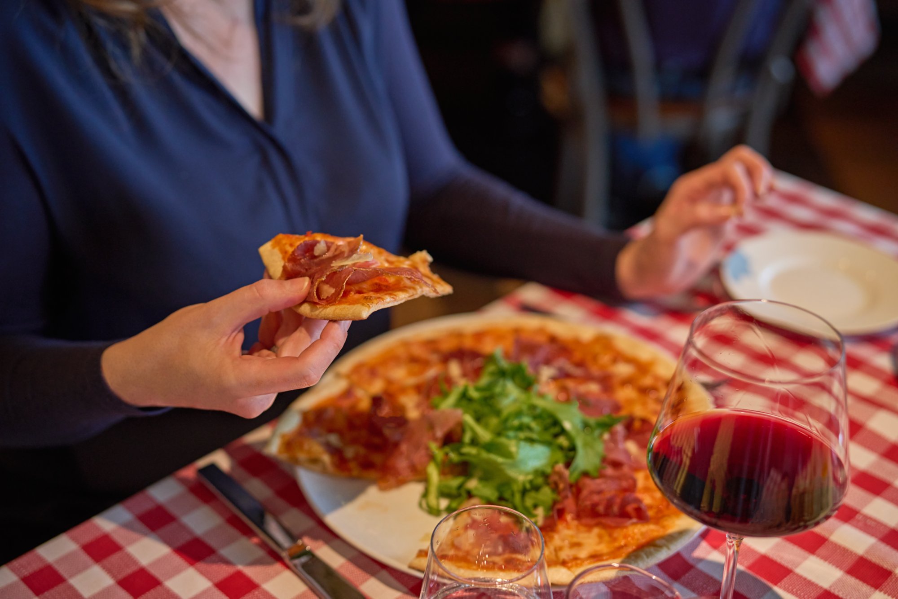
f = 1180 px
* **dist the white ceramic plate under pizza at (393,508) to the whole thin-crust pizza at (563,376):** 181 mm.
